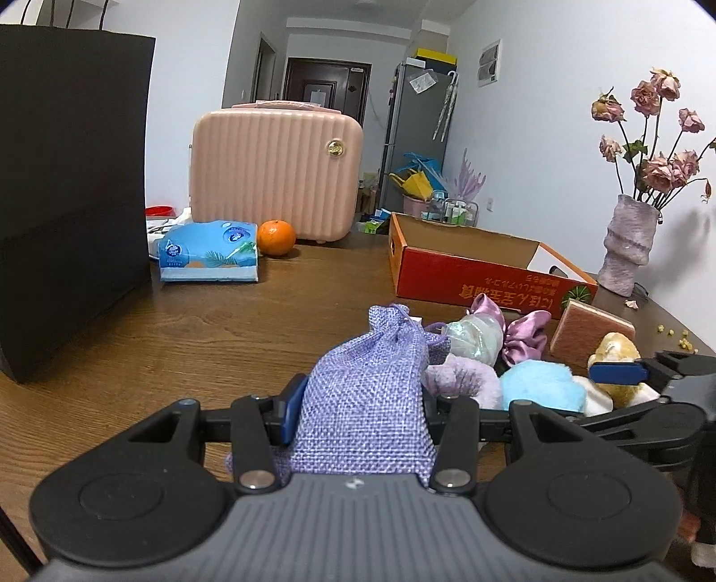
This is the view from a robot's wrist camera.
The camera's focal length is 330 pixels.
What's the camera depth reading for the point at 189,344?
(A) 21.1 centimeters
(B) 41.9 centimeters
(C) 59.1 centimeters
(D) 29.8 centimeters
(D) 29.8 centimeters
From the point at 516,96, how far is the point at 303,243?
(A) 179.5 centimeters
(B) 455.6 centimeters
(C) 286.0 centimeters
(A) 179.5 centimeters
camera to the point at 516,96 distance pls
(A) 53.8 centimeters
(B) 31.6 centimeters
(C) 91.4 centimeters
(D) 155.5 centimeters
(D) 155.5 centimeters
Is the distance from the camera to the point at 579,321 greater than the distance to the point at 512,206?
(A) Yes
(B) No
(B) No
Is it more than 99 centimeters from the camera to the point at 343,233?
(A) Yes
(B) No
(B) No
